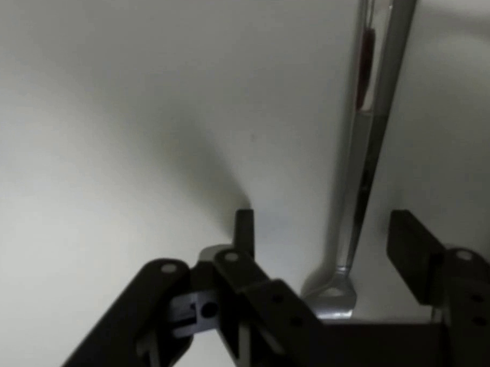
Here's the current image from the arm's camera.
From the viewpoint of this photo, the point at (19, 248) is 7 inches away.
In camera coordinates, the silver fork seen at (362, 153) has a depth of 6 inches.
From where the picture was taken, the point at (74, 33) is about 5 inches away.
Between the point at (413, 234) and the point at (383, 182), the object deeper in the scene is the point at (383, 182).
